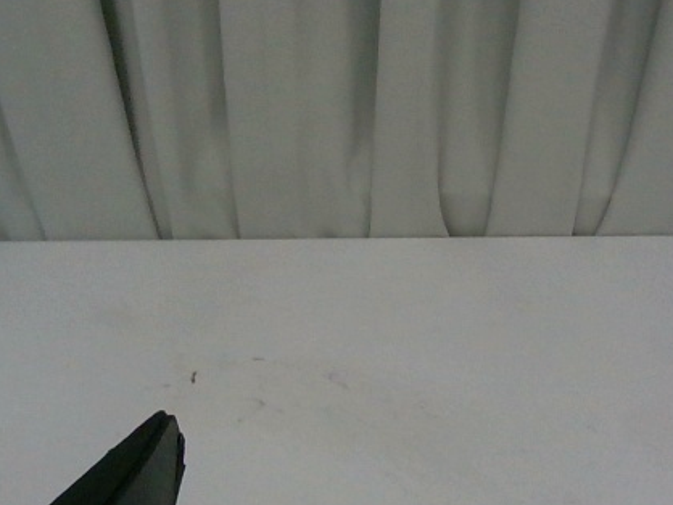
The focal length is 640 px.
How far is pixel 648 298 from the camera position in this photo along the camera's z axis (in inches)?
24.10

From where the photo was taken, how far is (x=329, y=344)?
1.786 ft

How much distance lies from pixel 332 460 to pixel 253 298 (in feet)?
0.736

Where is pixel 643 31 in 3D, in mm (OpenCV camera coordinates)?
(276, -199, 570)

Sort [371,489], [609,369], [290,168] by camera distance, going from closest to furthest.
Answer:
[371,489] → [609,369] → [290,168]

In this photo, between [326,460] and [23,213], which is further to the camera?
[23,213]

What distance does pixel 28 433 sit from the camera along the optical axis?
458 mm

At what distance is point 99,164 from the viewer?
0.631 meters

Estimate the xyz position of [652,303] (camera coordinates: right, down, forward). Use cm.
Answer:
(30.4, 4.9, 60.2)

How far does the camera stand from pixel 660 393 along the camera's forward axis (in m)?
0.479

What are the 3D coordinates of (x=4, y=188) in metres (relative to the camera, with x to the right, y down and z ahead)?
(-0.333, -0.063, 0.654)

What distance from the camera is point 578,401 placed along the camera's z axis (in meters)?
0.474

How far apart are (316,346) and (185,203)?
22.0 centimetres

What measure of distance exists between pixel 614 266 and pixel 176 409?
18.38 inches

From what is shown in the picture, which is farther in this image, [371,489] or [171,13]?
[171,13]

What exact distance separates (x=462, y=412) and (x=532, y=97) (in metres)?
0.300

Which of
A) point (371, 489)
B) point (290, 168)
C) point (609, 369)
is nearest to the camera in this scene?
point (371, 489)

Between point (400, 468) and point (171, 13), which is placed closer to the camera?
point (400, 468)

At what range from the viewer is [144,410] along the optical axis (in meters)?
0.475

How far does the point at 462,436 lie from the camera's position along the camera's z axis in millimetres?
445

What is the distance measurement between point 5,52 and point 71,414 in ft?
1.060

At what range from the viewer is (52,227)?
26.25 inches

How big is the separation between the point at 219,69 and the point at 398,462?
380mm
